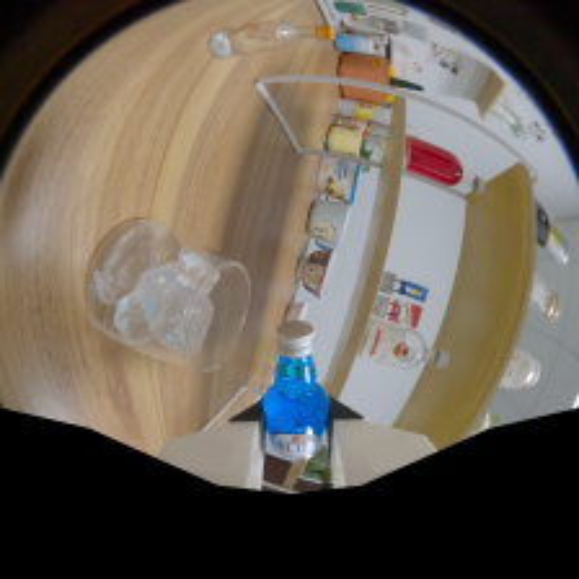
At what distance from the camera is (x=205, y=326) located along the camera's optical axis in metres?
0.135

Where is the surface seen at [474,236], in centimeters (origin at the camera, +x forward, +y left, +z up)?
(24.9, -28.3, 8.4)

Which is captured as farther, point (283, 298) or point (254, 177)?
point (283, 298)

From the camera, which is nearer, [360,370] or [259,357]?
[259,357]

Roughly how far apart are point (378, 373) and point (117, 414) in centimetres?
224.5

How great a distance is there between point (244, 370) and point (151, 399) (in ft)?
0.861

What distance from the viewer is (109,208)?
0.305 feet

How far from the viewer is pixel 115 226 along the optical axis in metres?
0.102

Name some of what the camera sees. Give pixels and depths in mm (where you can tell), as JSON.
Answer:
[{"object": "white wall", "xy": [427, 259], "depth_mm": 1758}, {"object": "red bottle", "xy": [435, 164], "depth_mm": 148}, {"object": "clear acrylic stand", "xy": [324, 94]}, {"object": "wooden table", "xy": [156, 143], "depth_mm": 105}]

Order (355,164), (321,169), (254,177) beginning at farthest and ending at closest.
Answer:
(321,169), (355,164), (254,177)

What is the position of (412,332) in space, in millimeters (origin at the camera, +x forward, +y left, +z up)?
(182, -112, -38)

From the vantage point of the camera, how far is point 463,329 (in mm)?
240

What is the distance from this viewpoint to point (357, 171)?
0.482 m

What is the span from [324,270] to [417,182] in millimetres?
1852

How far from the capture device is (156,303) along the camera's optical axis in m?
0.090

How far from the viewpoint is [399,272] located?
1842 mm

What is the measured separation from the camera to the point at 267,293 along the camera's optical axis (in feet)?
1.398

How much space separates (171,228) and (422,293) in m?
2.100
